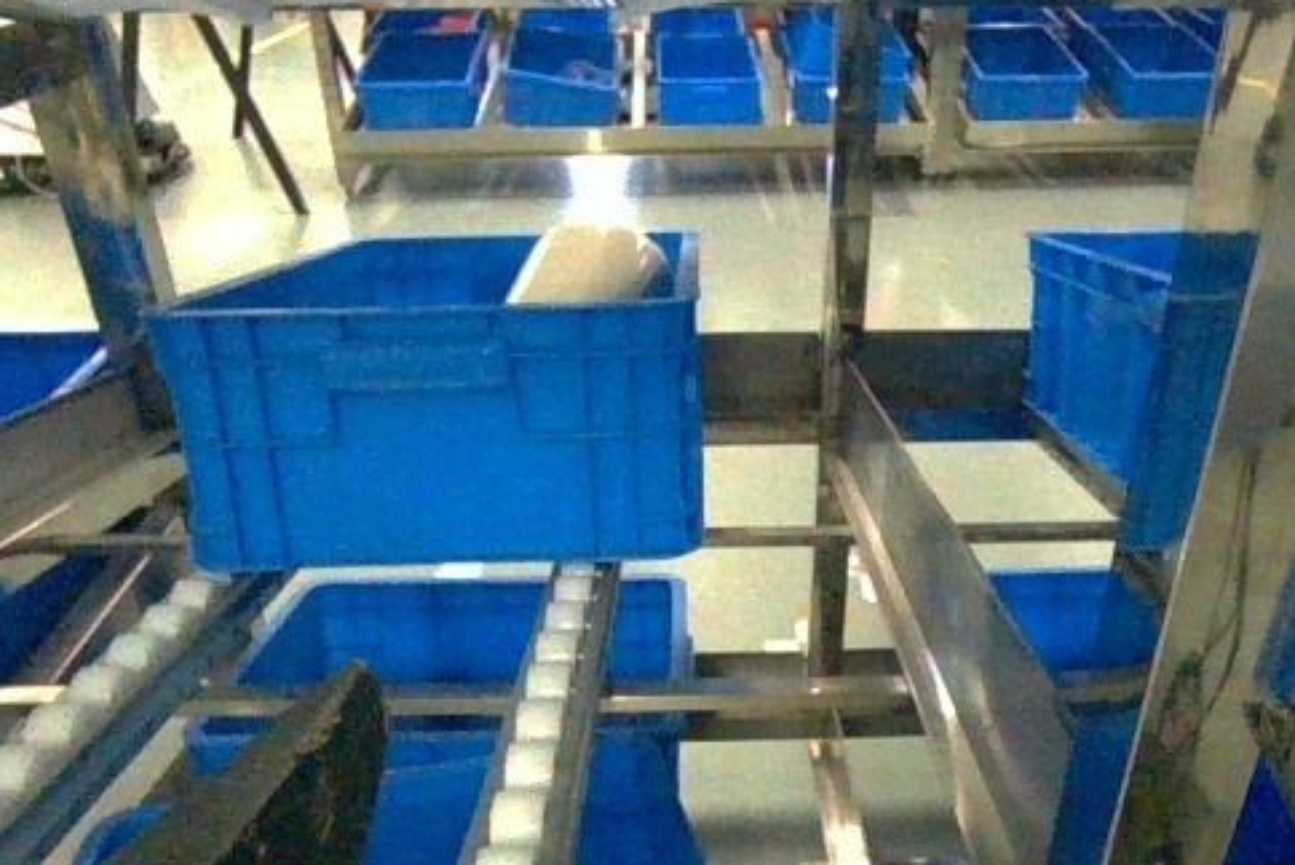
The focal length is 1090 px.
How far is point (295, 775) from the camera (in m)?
0.082
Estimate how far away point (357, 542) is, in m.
0.654
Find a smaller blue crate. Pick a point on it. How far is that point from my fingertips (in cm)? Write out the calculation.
Where the fingertips would meet: at (843, 708), depth ≈ 10.0 cm
Smaller blue crate: at (429, 392), depth ≈ 62.3 cm
Ahead = object depth − fingertip depth = 62.3 − 10.0 = 52.3 cm
Right of the fingertips ≈ -19.2 cm
Down from the fingertips ≈ -6.3 cm
Straight-line distance = √(ahead² + right² + down²) = √(52.3² + (-19.2)² + (-6.3)²) = 56.1 cm
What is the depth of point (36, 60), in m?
0.836
